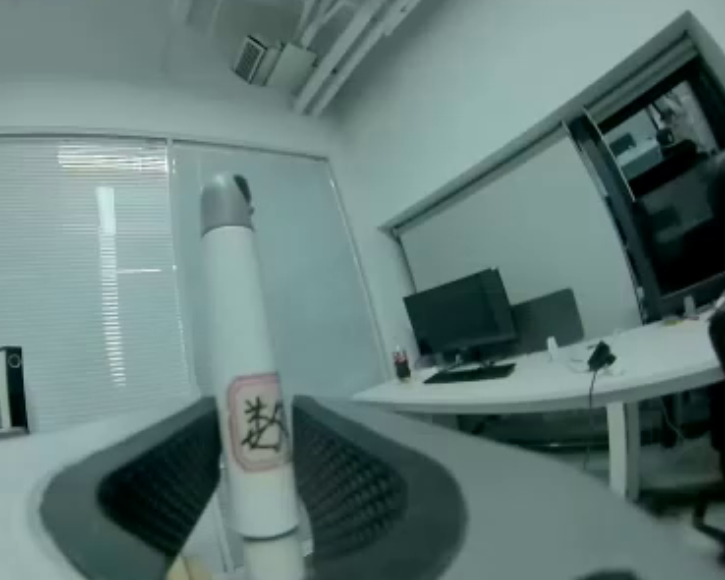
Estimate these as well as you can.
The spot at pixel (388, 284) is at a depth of 2.1m.
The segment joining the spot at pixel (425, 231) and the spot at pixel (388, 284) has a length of 0.4m.
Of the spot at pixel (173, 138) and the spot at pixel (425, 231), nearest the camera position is the spot at pixel (173, 138).
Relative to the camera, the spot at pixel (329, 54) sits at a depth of 1.6m.
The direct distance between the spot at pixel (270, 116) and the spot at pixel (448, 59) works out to 1.3m.
